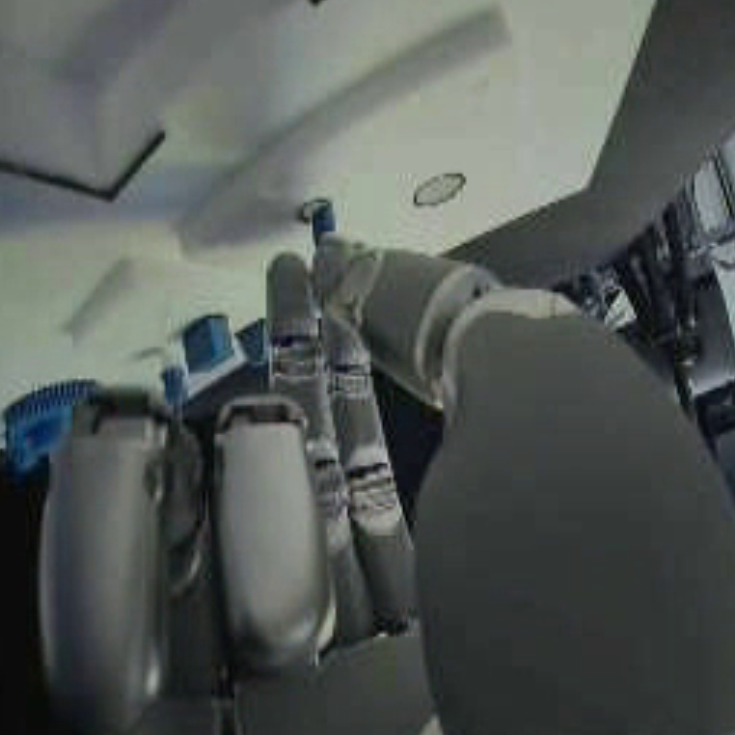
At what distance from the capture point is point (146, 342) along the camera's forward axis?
7.25 inches

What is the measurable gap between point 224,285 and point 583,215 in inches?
10.93

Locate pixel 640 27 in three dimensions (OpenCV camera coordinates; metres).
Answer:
(0.084, -0.093, 0.090)

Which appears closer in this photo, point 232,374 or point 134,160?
point 134,160

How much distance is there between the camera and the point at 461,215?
0.642ft

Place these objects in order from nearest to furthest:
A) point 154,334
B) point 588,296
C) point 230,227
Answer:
point 230,227
point 154,334
point 588,296

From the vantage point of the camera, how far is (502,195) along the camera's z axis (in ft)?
0.621

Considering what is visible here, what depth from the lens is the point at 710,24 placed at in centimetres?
8.7

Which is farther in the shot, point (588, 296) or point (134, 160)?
point (588, 296)

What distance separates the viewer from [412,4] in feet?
0.240

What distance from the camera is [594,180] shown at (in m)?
0.215

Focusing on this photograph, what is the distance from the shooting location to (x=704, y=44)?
9.8 centimetres

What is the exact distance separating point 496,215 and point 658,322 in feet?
1.563

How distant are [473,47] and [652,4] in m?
0.062

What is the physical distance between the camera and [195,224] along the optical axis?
0.119 m

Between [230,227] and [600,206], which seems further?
[600,206]

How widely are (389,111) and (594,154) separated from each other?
14.1 cm

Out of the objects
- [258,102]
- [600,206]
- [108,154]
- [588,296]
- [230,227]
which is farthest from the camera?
[588,296]

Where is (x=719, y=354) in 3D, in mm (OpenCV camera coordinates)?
(1243, -62, 1028)

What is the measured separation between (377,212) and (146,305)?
10.1cm

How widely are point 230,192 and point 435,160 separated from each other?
0.237 ft

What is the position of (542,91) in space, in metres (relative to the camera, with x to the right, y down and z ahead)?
(0.057, -0.078, 0.115)

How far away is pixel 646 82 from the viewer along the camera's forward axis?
0.121 metres
